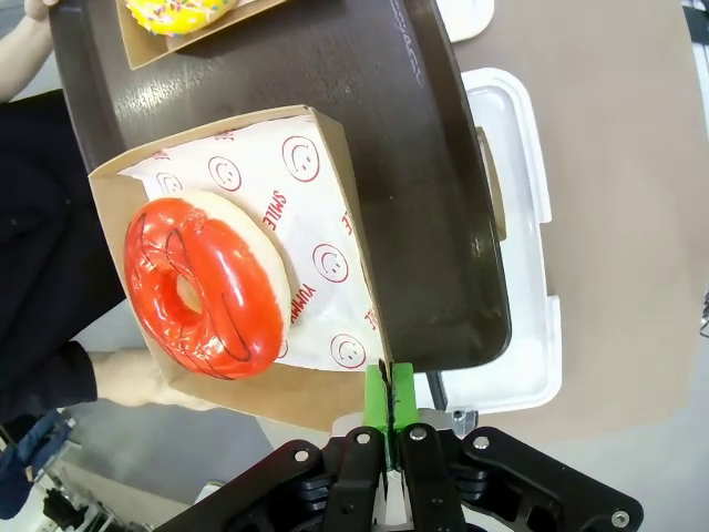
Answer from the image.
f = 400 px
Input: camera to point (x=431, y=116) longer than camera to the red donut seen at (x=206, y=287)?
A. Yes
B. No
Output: A
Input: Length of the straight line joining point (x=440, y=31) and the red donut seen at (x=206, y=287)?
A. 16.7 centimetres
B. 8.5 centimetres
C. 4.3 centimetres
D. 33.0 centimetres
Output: A
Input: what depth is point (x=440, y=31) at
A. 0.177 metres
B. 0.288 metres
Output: A
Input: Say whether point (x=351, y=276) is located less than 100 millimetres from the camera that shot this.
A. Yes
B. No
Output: B
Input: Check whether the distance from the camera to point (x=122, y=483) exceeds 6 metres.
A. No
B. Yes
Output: A
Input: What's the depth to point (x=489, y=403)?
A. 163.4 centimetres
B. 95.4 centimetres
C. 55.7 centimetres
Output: C
